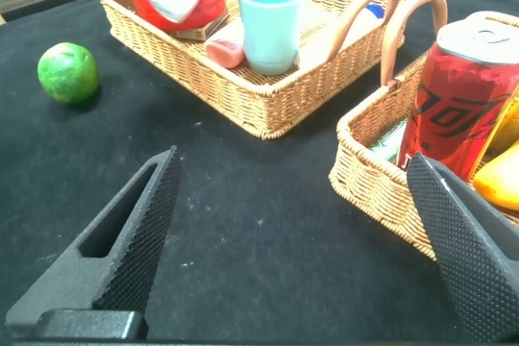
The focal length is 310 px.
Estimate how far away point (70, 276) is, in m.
0.071
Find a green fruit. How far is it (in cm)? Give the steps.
Position in the image: (66, 63)
Edge pixels: (42, 86), (94, 60)
Size in pixels = sqrt((94 - 42)^2 + (86 - 60)^2) = 58 px
Physical size: about 6.8 cm
Distance = focal length * physical size / size in pixels = 310 * 6.8 / 58 = 36.3 cm
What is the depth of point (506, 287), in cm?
7.0
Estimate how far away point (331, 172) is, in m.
0.311
